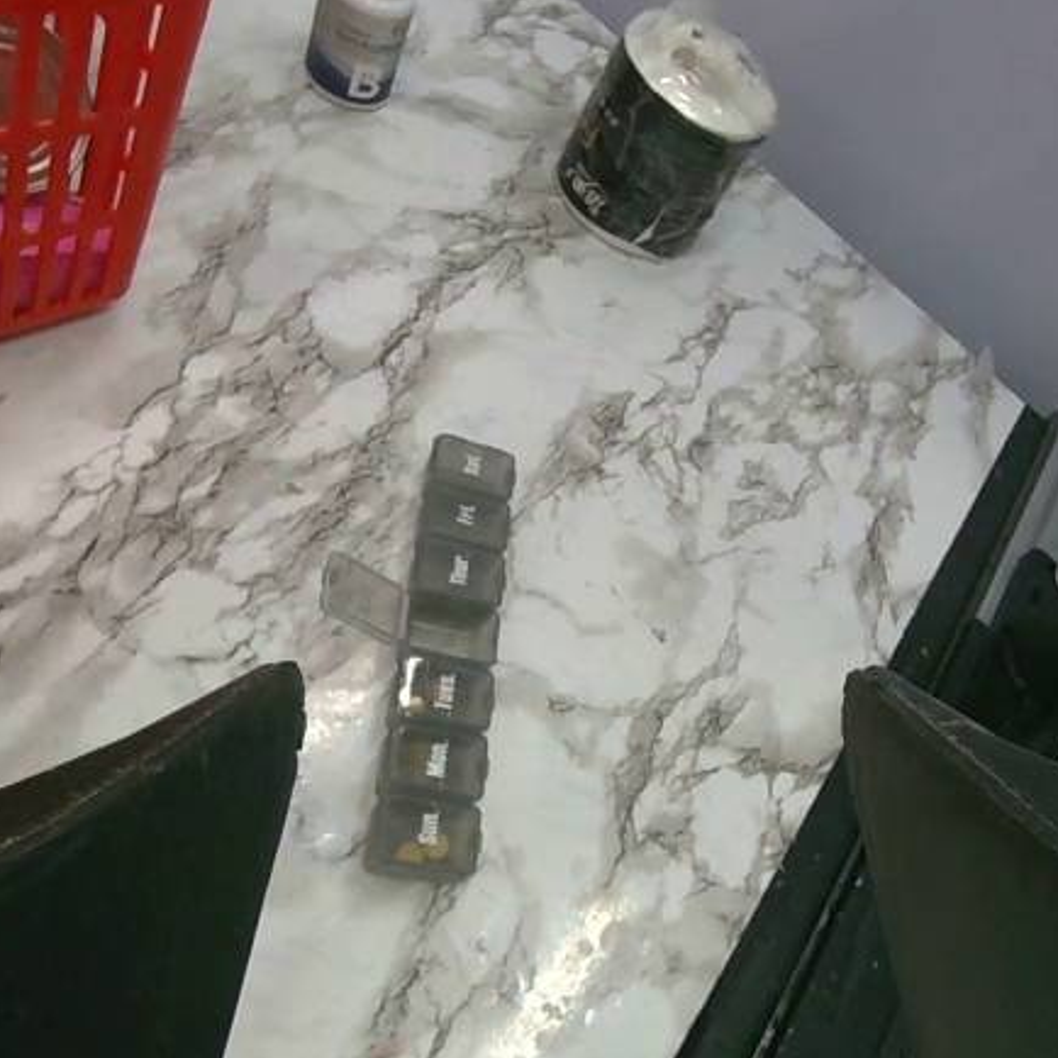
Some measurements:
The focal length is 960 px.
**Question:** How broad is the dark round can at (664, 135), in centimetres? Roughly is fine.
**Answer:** Approx. 9 cm

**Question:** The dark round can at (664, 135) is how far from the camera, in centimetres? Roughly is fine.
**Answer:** Approx. 54 cm

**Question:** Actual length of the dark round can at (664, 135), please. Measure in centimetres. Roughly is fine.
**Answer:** Approx. 14 cm

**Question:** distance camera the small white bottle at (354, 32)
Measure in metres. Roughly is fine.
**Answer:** Approx. 0.52 m

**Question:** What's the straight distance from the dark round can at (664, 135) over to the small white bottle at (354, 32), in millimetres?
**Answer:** Approx. 179 mm

